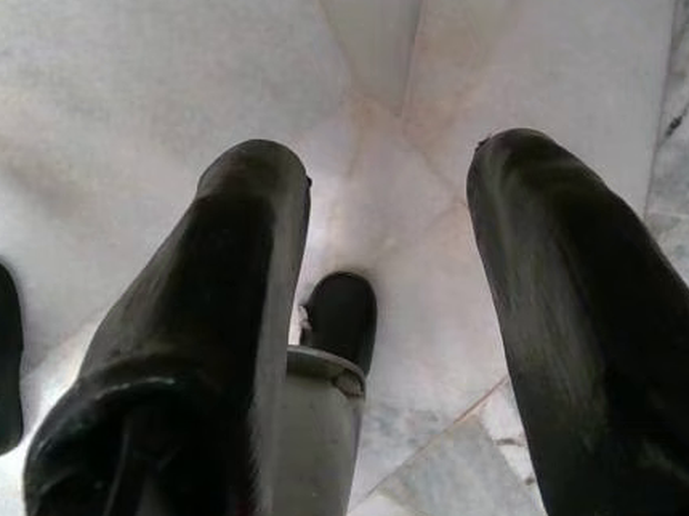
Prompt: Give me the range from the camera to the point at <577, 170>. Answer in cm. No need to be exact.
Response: 8 centimetres or so.

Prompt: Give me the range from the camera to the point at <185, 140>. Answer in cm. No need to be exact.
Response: 64 centimetres or so.

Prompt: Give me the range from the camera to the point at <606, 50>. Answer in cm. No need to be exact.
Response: 62 centimetres or so.

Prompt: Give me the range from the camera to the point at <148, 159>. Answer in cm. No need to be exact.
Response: 64 centimetres or so.

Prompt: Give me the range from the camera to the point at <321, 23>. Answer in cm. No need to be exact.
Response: 62 centimetres or so.

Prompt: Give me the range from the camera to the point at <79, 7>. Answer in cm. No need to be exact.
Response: 63 centimetres or so.

